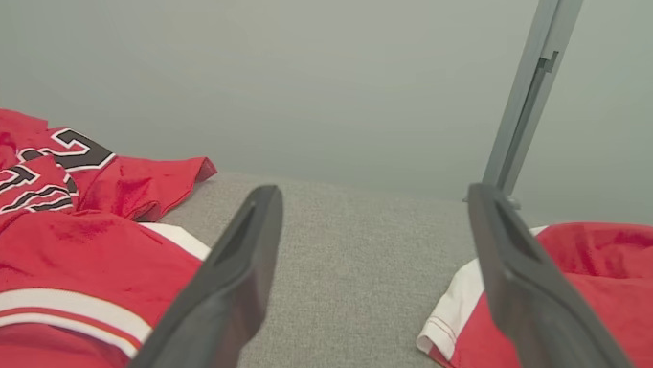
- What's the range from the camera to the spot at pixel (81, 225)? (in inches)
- ~11.1 inches
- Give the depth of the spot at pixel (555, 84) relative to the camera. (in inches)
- ~27.9 inches
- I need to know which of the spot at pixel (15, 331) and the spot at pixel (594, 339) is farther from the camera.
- The spot at pixel (15, 331)
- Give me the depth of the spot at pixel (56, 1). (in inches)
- ~25.5 inches
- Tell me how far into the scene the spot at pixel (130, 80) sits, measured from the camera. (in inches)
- ~27.7 inches
